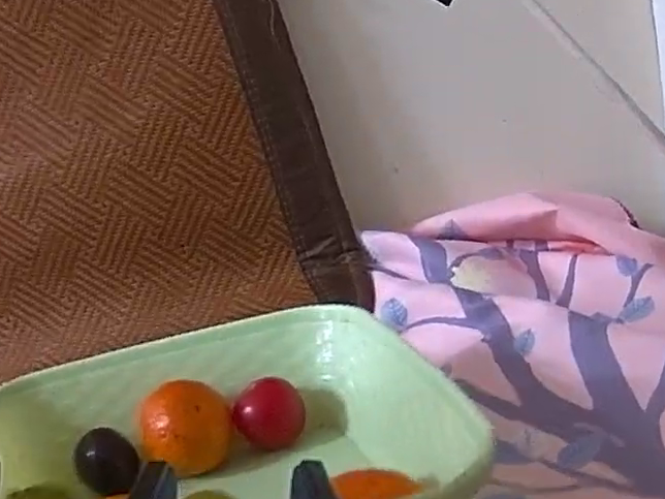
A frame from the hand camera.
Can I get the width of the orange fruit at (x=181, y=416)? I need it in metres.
About 0.038 m.
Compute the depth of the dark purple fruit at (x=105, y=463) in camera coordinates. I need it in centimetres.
About 30.3 cm.
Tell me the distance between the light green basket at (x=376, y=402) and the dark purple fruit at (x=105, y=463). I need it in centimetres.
About 11.1 cm.
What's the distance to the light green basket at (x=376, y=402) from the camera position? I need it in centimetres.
About 29.7 cm.
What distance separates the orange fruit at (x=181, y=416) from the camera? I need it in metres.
About 0.306 m.
